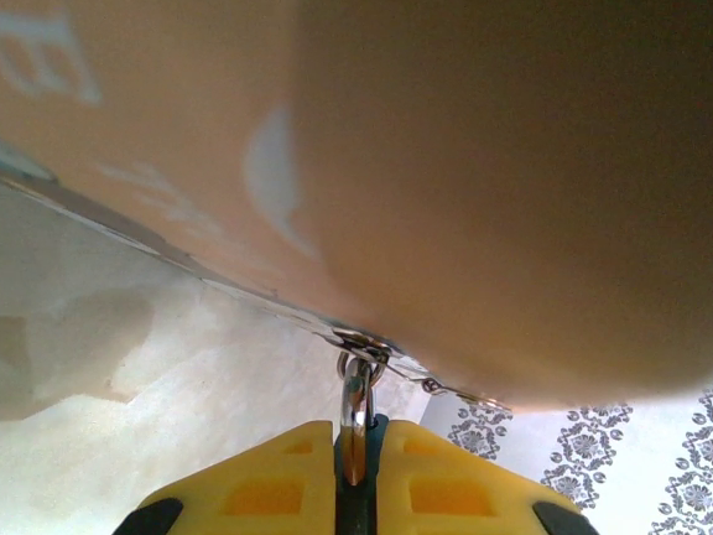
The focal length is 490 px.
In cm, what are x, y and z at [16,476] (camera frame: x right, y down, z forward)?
(-6.6, 4.1, 9.3)

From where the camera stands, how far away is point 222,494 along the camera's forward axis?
6.6 cm

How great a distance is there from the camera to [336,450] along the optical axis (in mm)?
82

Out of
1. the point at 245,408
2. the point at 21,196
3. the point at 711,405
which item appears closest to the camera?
the point at 21,196

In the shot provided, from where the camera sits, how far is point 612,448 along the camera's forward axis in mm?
630

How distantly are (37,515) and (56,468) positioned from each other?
1.1 centimetres

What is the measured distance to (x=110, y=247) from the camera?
94 millimetres

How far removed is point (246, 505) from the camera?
0.07 metres

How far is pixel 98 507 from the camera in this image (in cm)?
11.8

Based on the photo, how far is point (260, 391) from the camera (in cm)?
17.8

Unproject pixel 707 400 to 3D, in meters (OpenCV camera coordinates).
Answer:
(0.443, 0.168, 0.610)

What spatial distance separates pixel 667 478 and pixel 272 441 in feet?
2.31

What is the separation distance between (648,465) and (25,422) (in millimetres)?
716

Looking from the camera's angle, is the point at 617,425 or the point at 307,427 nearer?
the point at 307,427

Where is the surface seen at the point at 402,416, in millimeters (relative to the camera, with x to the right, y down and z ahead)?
(47, 150, 488)

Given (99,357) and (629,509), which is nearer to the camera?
(99,357)

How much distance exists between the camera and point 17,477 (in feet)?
0.31

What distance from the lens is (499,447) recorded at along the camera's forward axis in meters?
0.67

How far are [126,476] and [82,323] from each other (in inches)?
2.07

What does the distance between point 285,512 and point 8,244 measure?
0.197ft

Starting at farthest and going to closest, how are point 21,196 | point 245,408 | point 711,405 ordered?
point 711,405
point 245,408
point 21,196

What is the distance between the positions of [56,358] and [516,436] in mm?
672

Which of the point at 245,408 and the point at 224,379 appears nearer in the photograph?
the point at 224,379
